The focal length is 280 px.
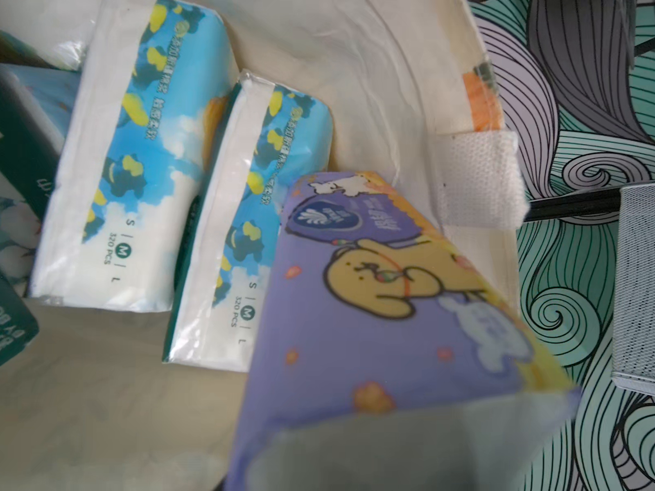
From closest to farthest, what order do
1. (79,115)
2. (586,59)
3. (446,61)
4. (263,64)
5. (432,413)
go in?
(432,413) → (446,61) → (79,115) → (263,64) → (586,59)

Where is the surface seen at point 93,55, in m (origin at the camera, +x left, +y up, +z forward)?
(0.099, 0.076, 0.126)

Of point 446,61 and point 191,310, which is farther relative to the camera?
point 191,310

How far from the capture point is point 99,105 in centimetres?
12.8

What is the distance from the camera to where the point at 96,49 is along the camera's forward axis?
4.96 inches

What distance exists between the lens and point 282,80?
6.06 inches

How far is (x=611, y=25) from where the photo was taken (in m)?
0.30

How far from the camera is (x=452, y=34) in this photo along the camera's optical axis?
0.273 ft

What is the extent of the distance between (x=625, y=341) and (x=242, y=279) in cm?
48.1

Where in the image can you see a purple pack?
[378, 318]

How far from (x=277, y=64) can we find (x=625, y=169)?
60.2 centimetres

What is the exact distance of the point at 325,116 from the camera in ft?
0.50

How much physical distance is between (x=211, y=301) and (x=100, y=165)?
2.90 inches

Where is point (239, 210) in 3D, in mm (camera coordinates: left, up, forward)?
(44, 17, 145)

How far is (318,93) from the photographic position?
0.15 m

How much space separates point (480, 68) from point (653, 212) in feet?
1.71

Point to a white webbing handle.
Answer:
[480,178]

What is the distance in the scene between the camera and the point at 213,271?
14.1 centimetres
